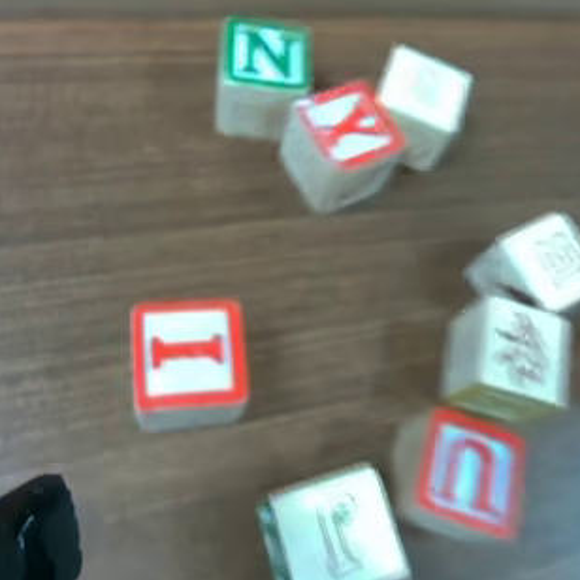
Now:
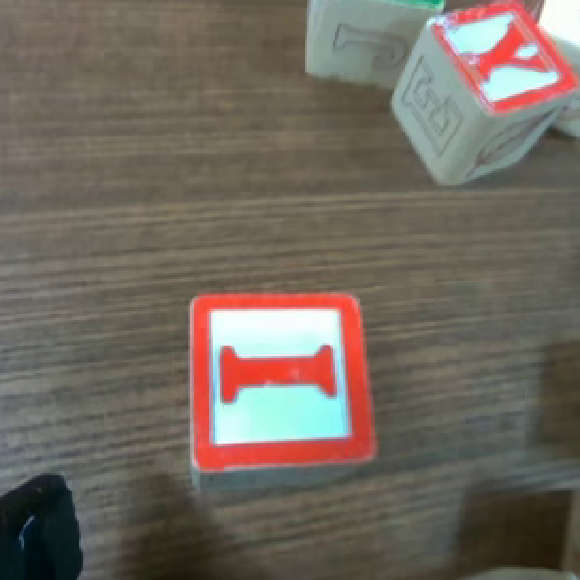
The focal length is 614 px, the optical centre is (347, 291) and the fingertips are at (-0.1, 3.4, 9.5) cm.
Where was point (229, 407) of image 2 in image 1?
[157, 373]
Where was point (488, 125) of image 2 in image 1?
[339, 176]
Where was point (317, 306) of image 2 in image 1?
[212, 308]
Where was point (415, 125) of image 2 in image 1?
[296, 170]
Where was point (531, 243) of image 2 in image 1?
[381, 253]
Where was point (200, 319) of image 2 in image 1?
[137, 319]
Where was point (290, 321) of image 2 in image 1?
[195, 318]
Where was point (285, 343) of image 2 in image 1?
[192, 333]
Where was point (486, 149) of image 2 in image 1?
[344, 190]
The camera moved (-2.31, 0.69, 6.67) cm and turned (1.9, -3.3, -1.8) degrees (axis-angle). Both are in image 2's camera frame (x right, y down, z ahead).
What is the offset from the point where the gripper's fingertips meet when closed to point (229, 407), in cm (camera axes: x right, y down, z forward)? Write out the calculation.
Match in image 1: (157, 373)
Lens distortion: small
Without the rotation = (157, 373) rotated by (-1.9, 3.3, 1.8) degrees = (192, 387)
Shift in x = 192 - 229 = -37 px
Pixels from centre = 192 - 347 = -155 px
Depth = (focal length * move right - pixels from centre * move ahead) / shift = (614 * (-2.31) - (-155) * 6.67) / (-37) = (-1418.34 - (-1033.85)) / (-37) = -384.49 / (-37) = 10.4 cm
Right of the camera = (x - centre x) * depth / focal length = (229 - 347) * 10.4 / 614 = -2.0 cm
Down from the camera = (y - centre y) * depth / focal length = (407 - 291) * 10.4 / 614 = 2.0 cm
From the fingertips = (right, down, depth) - fingertips = (-2.0, 2.0, 10.4) - (-0.1, 3.4, 9.5) = (-1.9, -1.4, 0.9) cm
Would the fingertips close on that exact spot? maybe
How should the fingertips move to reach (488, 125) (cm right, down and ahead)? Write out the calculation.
Match in image 1: (339, 176)
Lens distortion: small
Without the rotation = (339, 176) rotated by (-1.9, 3.3, 1.8) degrees = (378, 197)
Shift in x = 378 - 488 = -110 px
Pixels from centre = 378 - 347 = 31 px
Depth = (focal length * move right - pixels from centre * move ahead) / shift = (614 * (-2.31) - 31 * 6.67) / (-110) = (-1418.34 - 206.77) / (-110) = -1625.11 / (-110) = 14.8 cm
Right of the camera = (x - centre x) * depth / focal length = (488 - 347) * 14.8 / 614 = 3.4 cm
Down from the camera = (y - centre y) * depth / focal length = (125 - 291) * 14.8 / 614 = -4.0 cm
From the fingertips = (right, down, depth) - fingertips = (3.4, -4.0, 14.8) - (-0.1, 3.4, 9.5) = (3.5, -7.4, 5.3) cm
Would the fingertips close on that exact spot? no
